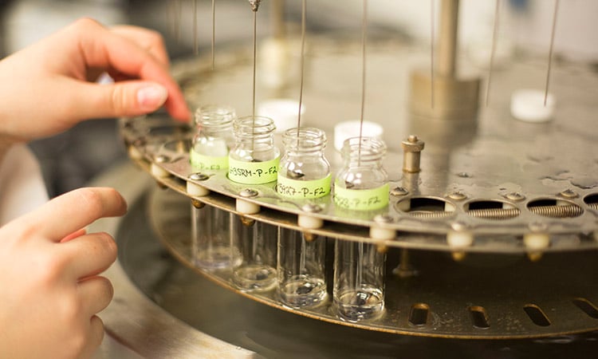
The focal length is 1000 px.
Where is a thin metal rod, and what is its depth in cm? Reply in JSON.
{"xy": [254, 63], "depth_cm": 51.6}
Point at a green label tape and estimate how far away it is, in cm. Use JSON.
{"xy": [303, 187], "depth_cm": 49.2}
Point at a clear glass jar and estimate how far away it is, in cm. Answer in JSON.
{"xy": [359, 255], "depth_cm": 53.8}
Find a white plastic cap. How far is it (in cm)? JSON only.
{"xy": [355, 132], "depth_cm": 58.0}
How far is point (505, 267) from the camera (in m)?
0.565
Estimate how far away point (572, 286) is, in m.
0.537
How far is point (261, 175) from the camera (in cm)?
50.9
